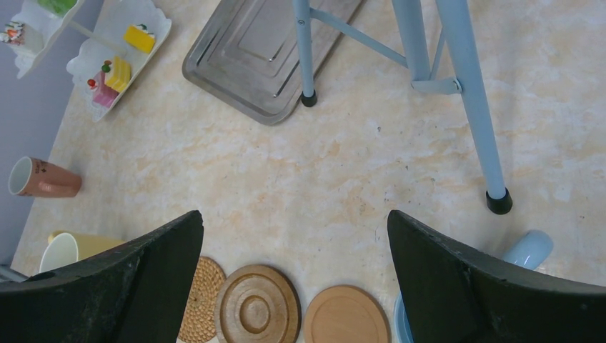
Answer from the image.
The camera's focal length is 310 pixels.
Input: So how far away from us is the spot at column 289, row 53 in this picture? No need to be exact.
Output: about 45 centimeters
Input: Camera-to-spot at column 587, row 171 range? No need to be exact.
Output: about 26 centimeters
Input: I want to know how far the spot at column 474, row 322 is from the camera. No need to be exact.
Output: about 8 centimeters
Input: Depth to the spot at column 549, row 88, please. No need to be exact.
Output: about 29 centimeters
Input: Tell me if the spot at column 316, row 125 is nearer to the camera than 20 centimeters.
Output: no
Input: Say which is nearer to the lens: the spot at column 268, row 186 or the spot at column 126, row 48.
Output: the spot at column 268, row 186
